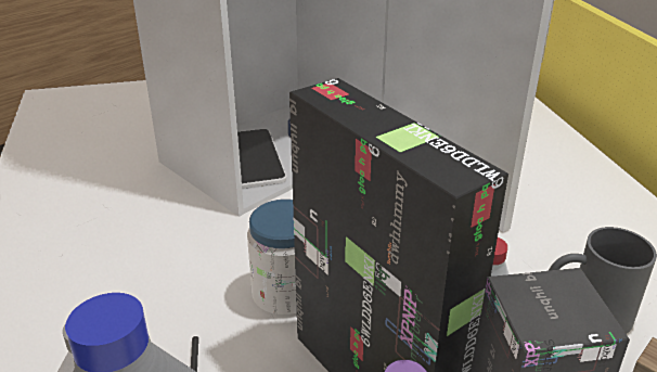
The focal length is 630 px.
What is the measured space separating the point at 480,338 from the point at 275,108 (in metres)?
0.702

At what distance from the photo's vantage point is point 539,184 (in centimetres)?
91.8

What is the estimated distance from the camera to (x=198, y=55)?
2.527 ft

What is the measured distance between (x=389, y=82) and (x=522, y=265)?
0.344 meters

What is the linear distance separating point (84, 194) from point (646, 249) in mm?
722

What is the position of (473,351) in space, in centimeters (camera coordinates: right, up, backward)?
(11.6, -13.2, -50.1)

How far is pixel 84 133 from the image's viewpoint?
3.428ft

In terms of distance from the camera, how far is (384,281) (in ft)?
1.611

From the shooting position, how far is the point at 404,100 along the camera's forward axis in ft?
3.033

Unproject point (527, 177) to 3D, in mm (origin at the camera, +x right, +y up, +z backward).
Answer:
(302, 13, -935)

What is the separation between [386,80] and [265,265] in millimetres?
408

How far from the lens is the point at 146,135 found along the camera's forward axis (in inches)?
41.04

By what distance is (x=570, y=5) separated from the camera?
1097 millimetres

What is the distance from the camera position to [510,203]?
2.608 feet

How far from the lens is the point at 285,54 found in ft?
3.482

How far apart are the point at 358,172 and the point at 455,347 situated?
0.152m

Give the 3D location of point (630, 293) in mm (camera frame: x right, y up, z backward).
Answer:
(312, -111, -633)

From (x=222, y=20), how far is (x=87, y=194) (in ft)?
1.145
